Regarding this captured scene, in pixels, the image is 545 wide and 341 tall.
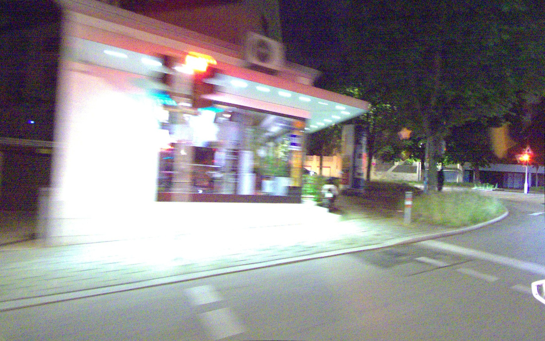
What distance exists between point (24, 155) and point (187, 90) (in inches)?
333

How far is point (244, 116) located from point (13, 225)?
548 cm

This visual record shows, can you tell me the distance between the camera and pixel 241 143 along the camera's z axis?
6797 mm

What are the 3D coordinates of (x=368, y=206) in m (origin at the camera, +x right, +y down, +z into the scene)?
(3.63, 1.24, 10.75)

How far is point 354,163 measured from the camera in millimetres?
15960

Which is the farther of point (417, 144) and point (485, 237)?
point (417, 144)

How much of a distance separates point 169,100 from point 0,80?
18958 mm

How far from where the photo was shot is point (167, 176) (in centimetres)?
721

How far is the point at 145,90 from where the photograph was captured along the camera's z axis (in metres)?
5.57

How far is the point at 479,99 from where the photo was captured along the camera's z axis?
13.1 metres

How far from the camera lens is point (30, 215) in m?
7.53

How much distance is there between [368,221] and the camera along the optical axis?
772 cm

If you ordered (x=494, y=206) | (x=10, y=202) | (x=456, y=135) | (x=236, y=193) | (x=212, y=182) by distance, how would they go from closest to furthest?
(x=236, y=193) < (x=212, y=182) < (x=10, y=202) < (x=494, y=206) < (x=456, y=135)

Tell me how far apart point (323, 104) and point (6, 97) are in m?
19.7

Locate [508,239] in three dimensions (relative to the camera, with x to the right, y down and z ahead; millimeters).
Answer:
(5367, 1472, 6415)

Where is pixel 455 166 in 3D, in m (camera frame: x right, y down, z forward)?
(27.77, -0.97, 42.98)

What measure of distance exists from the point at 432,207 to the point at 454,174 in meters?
41.1

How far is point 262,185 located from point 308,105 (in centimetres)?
342

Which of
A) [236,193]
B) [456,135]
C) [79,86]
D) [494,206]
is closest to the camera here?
[79,86]

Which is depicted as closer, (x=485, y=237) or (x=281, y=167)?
(x=485, y=237)

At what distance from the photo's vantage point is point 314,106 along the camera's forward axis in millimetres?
7429

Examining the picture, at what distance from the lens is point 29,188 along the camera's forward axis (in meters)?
9.19

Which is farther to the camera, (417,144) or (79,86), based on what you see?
(417,144)
